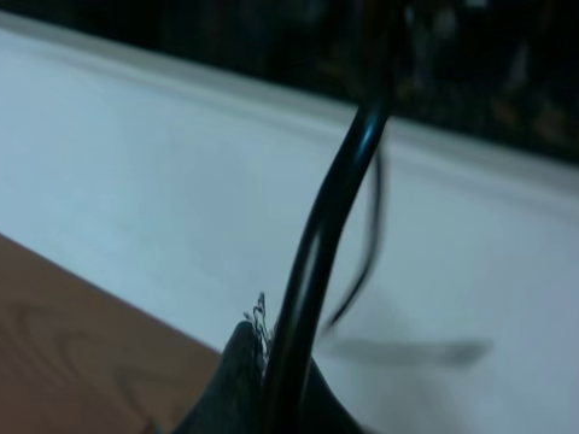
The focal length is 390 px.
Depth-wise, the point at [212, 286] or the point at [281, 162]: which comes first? The point at [281, 162] is closest.
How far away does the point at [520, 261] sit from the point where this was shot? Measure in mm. It's 370 mm away.
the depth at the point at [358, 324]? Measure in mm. I'd say 458 mm.
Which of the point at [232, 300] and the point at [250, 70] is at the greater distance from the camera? That's the point at [232, 300].
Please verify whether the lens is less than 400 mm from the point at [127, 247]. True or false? false
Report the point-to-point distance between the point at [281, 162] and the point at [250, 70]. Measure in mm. About 110 mm.
